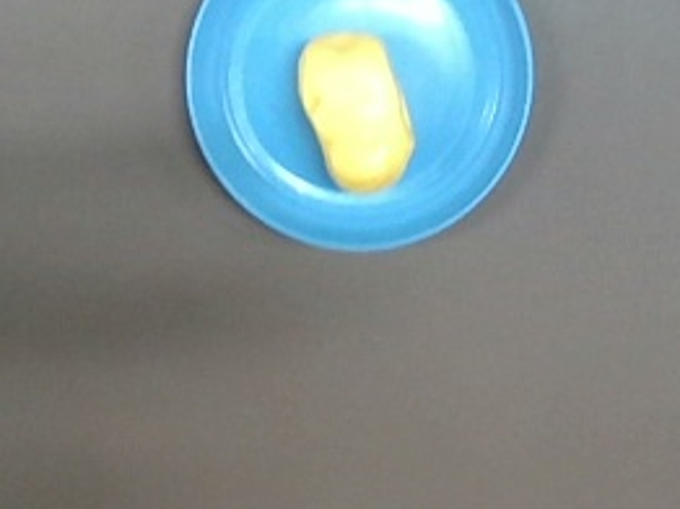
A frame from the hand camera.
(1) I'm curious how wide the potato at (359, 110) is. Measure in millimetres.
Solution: 53mm.
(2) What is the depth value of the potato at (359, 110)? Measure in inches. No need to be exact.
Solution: 21in.
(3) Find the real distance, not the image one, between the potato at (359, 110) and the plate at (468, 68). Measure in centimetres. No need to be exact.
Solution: 8cm.
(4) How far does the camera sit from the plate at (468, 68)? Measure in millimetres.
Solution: 584mm.
